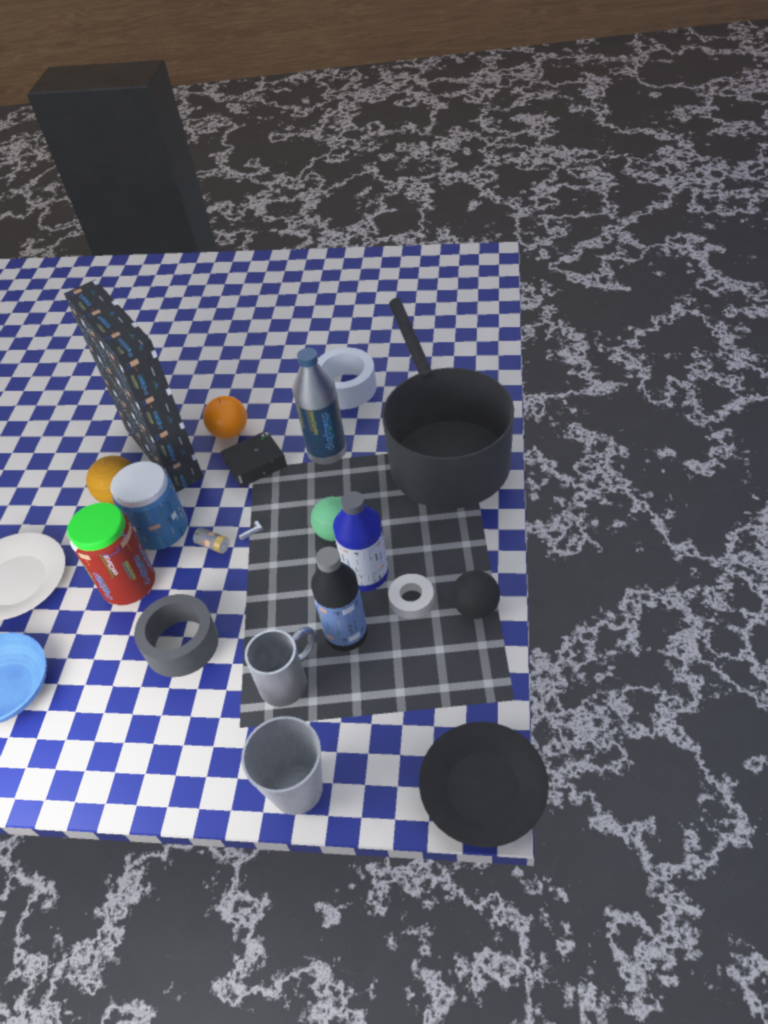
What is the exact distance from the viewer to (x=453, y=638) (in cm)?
115.0

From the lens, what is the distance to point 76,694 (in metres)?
1.15

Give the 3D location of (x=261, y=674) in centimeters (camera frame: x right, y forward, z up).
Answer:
(-15.2, 104.4, -20.2)

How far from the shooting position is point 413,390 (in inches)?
53.05

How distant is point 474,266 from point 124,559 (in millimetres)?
948

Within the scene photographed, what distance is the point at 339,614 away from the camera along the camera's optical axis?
1.08 m

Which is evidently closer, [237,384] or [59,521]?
[59,521]

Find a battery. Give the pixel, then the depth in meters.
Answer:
[211, 540], 1.271 meters

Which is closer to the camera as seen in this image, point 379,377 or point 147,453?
point 147,453

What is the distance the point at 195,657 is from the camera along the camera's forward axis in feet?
3.73

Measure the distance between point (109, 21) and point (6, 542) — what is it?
10.803 feet

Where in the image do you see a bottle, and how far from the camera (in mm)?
[318,410], 1292 mm

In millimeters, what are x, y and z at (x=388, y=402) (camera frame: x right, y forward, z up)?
(7, 1305, 170)

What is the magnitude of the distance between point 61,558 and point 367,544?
0.50m

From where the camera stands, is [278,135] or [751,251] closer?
[751,251]

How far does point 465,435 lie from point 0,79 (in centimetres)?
362.6

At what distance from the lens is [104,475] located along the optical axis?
131.7 centimetres

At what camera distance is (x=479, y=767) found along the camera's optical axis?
1.03 m

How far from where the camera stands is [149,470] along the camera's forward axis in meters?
1.25
